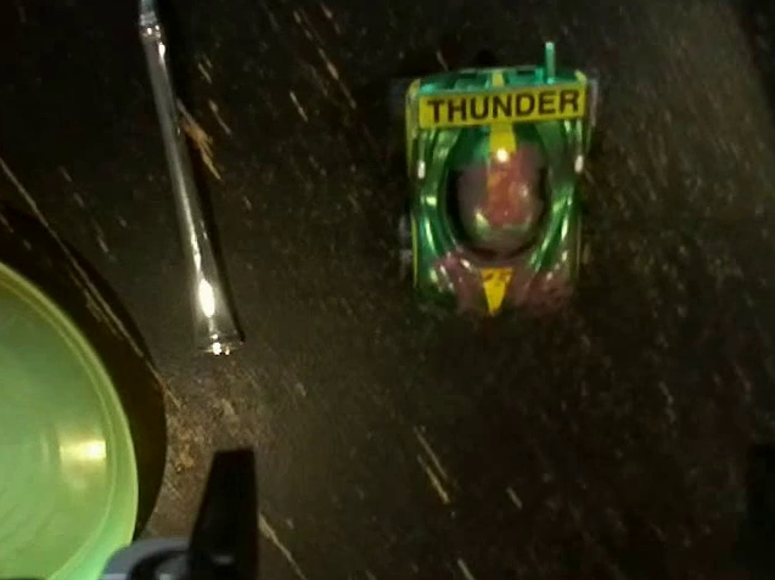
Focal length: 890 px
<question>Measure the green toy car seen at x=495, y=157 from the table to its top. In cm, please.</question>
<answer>Approx. 4.9 cm.</answer>
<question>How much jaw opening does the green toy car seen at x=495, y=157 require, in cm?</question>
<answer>Approx. 4.9 cm.</answer>
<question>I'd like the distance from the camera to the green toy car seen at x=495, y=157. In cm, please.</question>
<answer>Approx. 25.1 cm.</answer>
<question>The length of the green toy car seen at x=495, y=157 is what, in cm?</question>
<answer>Approx. 7.3 cm.</answer>
